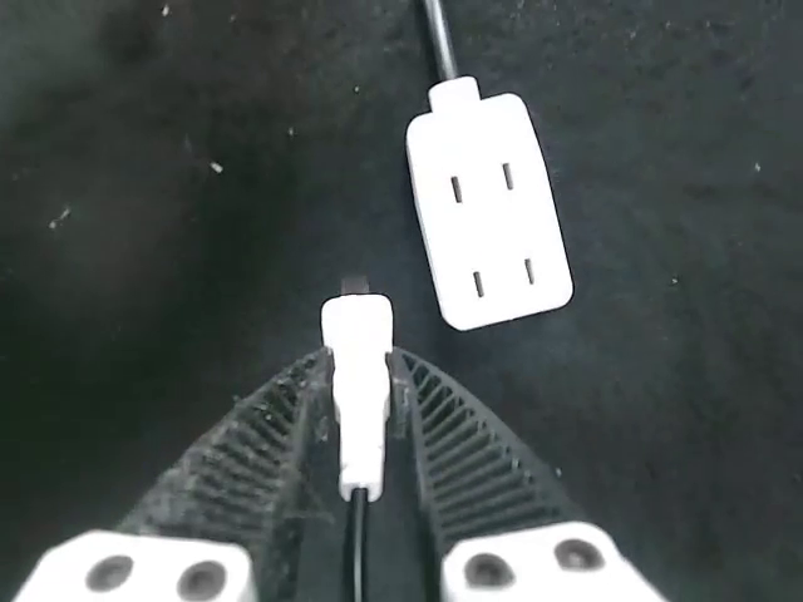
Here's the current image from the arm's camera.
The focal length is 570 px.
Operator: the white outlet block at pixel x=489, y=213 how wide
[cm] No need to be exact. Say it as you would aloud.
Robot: Three centimetres
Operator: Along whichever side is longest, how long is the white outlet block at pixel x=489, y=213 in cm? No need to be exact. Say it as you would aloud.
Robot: Six centimetres
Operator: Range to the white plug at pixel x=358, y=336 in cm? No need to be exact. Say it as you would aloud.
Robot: Twelve centimetres
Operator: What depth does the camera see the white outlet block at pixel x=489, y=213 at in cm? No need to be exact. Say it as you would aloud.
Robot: Thirteen centimetres
